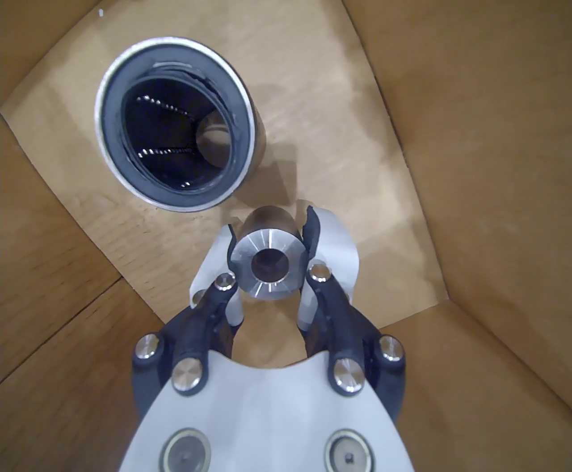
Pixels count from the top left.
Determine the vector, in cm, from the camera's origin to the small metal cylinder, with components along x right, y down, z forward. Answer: (-0.5, 2.0, 10.2)
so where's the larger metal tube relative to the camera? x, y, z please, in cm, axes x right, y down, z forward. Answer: (-4.6, -4.6, 9.3)
